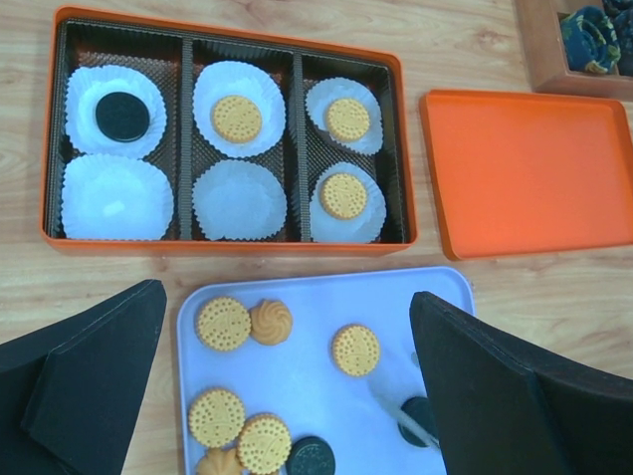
- Dragging a cursor across the photo from the right edge to the left edge, which would it pass first, the golden cookie near column 216, row 410 or the round black cookie near column 313, row 452?
[A] the golden cookie [B] the round black cookie
- [B]
- If you faced the camera, which of your ears, left or right, would be nearer to the orange box near column 166, row 47?
[A] left [B] right
- [B]
- To move the view from the round black cookie near column 313, row 452 over to the golden cookie near column 216, row 410, should the camera pan left or right?
[A] left [B] right
- [A]
- Which of the orange box near column 166, row 47 or the golden cookie near column 216, row 410 would a compact lightbox more easily hold for photographing?
[A] the golden cookie [B] the orange box
- [A]
- If each were laid down on its own shelf, which would need the shorter shelf, the orange box near column 166, row 47 or the golden cookie near column 216, row 410?
[A] the orange box [B] the golden cookie
- [B]
